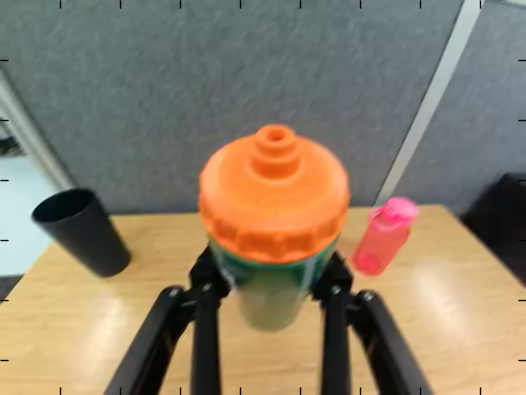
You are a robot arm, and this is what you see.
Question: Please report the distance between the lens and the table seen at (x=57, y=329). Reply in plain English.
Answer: The table seen at (x=57, y=329) sits about 12.1 inches away.

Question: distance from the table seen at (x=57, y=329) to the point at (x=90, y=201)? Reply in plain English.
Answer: Around 8.6 inches.

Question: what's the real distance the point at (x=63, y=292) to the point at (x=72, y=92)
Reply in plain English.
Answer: Best guess: 14.6 inches.

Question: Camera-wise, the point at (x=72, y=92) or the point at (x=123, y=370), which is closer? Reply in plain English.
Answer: Should be the point at (x=123, y=370).

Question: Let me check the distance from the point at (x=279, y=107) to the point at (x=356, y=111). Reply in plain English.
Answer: About 6.6 inches.

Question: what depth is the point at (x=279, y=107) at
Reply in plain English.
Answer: Maybe 15.8 inches.

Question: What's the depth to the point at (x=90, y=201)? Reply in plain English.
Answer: Maybe 13.4 inches.

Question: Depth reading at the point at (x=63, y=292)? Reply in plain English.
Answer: Close to 13.9 inches.

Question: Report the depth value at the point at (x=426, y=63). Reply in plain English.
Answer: Roughly 14.6 inches.

